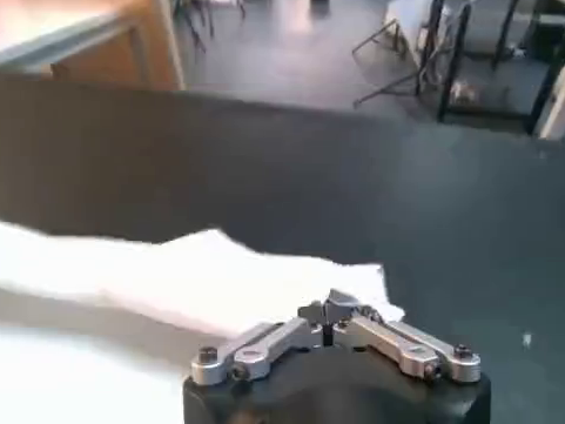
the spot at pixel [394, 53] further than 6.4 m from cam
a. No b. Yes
a

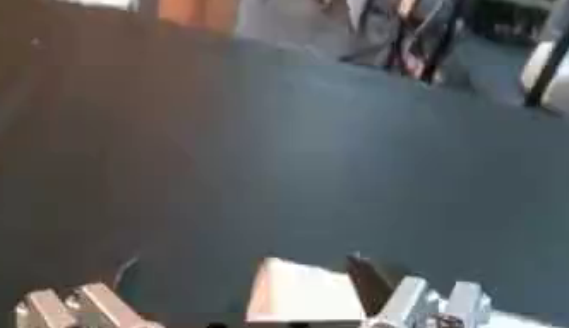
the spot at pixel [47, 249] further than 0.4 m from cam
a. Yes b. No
b

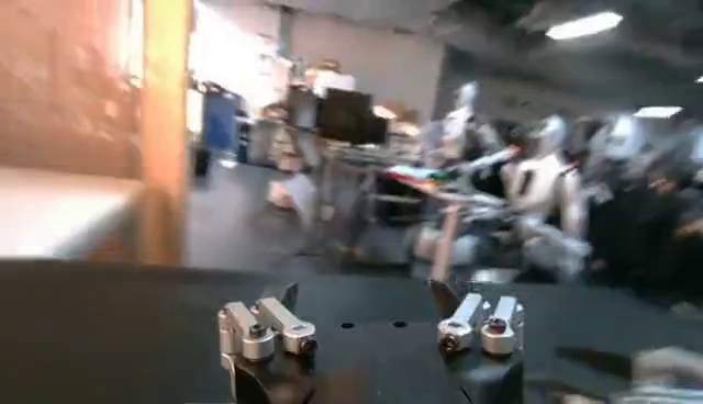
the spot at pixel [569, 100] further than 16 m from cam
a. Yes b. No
b

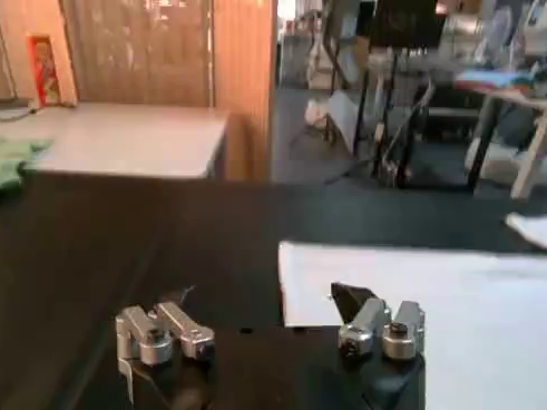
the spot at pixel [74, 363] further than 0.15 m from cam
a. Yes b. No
a

